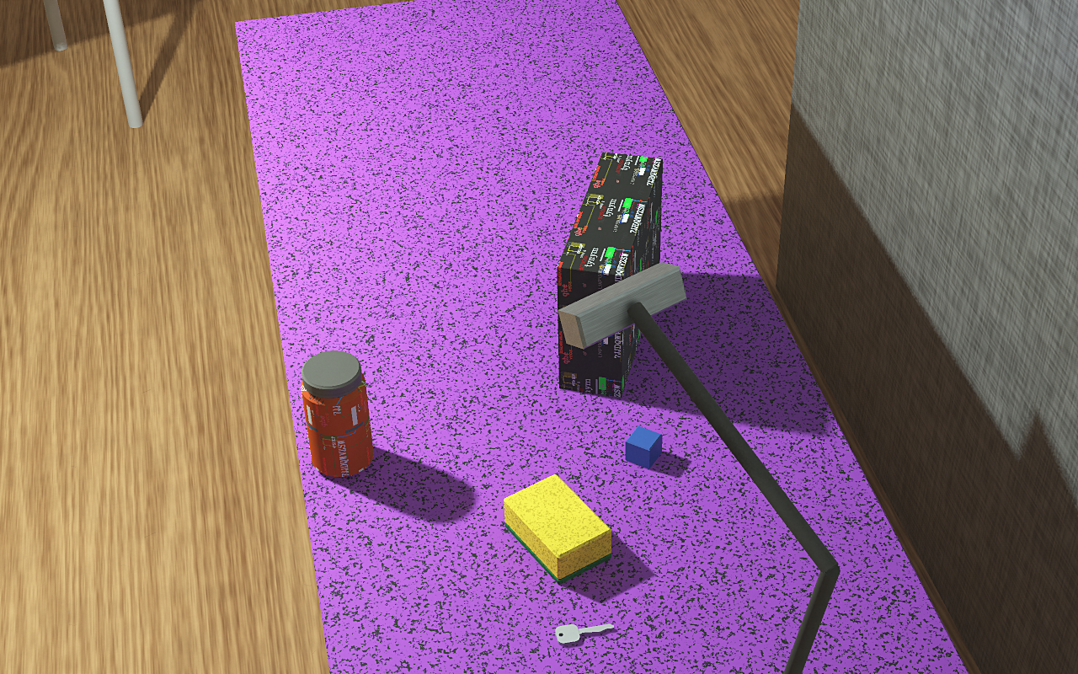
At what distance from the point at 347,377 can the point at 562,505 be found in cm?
23.2

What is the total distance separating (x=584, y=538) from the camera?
1.499 metres

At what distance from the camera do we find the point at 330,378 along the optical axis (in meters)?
1.554

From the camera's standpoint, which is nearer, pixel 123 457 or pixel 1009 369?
pixel 1009 369

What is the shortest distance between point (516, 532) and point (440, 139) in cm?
69.6

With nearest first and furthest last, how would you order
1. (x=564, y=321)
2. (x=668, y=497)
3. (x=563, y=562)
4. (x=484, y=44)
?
1. (x=564, y=321)
2. (x=563, y=562)
3. (x=668, y=497)
4. (x=484, y=44)

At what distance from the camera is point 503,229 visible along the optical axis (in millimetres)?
1933

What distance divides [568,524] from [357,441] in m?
0.226

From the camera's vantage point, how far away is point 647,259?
5.725 feet

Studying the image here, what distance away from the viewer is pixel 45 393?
8.792ft

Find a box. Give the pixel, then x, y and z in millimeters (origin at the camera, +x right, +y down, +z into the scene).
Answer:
(607,258), at (66, -76, 1624)

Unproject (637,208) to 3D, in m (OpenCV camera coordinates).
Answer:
(0.099, -0.129, 1.688)

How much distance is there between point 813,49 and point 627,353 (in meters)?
0.958

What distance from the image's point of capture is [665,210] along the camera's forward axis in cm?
195.6

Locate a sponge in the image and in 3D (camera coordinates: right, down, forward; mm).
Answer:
[557, 528], at (17, 172, 1510)

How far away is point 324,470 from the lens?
161.2 centimetres

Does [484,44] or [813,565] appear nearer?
[813,565]

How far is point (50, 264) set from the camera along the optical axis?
2951mm

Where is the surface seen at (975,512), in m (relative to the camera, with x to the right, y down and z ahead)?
(0.556, 0.224, 2.140)
